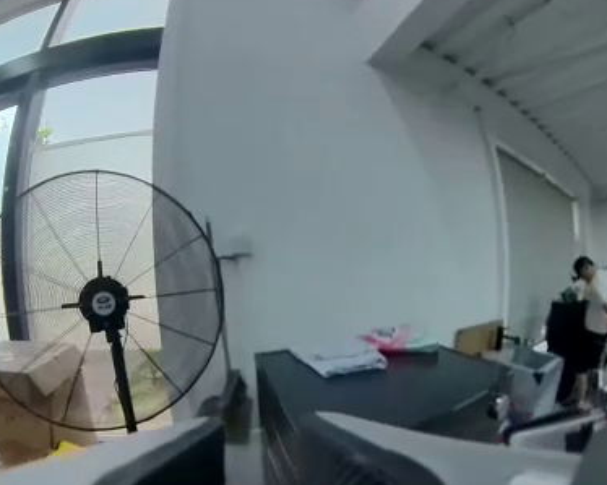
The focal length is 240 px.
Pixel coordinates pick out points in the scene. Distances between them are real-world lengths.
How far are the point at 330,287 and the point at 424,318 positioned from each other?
64.0 centimetres

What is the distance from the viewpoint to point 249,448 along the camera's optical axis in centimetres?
68.2

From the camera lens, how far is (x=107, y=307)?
553 millimetres

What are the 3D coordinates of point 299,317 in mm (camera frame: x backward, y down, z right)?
(-1045, 325, -11)

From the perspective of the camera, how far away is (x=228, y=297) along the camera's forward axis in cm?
94.5

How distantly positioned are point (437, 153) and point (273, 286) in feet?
4.36

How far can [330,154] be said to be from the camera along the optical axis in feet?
3.97

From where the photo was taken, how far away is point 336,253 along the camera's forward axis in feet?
3.78

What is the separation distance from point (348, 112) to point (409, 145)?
41.3 centimetres

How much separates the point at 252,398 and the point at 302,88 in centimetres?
149.9

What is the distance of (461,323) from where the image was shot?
4.765ft

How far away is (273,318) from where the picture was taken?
39.44 inches

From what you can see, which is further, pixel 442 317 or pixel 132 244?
pixel 442 317

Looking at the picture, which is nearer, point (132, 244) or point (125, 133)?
point (132, 244)

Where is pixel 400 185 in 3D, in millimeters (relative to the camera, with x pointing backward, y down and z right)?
(-1350, -313, 522)

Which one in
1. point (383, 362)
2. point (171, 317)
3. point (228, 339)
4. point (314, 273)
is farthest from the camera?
point (314, 273)

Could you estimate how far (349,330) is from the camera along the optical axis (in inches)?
44.49

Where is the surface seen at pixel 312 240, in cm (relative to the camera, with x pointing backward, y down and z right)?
(-111.4, -0.8, 4.0)

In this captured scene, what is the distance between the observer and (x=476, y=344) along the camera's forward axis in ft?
4.76

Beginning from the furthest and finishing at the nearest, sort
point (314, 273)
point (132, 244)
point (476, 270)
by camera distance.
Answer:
point (476, 270)
point (314, 273)
point (132, 244)

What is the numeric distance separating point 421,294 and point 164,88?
5.397 ft

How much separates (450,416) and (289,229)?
0.87 m

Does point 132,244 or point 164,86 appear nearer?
point 132,244
